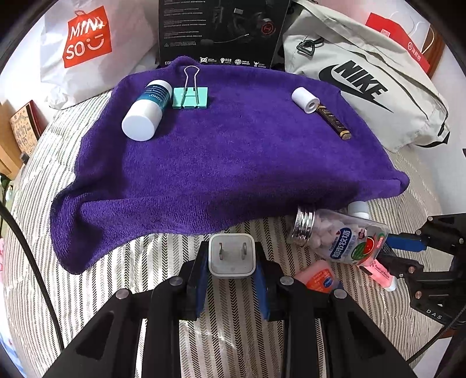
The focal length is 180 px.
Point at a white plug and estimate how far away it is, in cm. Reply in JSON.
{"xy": [232, 252], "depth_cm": 9.9}
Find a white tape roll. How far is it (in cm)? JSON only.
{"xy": [301, 96], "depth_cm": 20.2}
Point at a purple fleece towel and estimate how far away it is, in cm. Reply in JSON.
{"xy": [229, 163], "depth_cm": 15.8}
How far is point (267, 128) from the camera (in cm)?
18.7
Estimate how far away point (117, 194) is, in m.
0.128
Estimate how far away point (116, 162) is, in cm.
14.1
